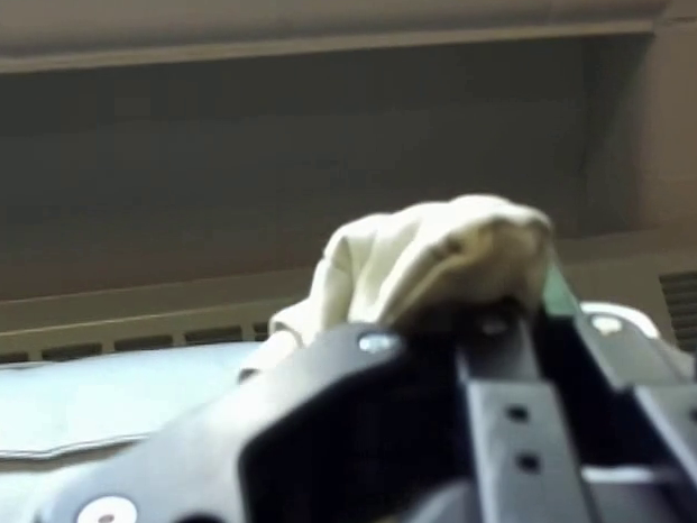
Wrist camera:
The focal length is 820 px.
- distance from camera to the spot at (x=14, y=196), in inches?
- approx. 28.7 inches
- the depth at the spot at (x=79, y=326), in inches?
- approx. 29.0 inches
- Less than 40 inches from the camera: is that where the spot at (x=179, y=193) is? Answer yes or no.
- yes
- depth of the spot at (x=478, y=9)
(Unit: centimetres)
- approx. 60.5 centimetres
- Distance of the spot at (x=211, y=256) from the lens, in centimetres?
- approx. 78.6 centimetres
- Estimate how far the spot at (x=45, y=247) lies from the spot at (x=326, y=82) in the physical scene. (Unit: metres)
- approx. 0.299 metres
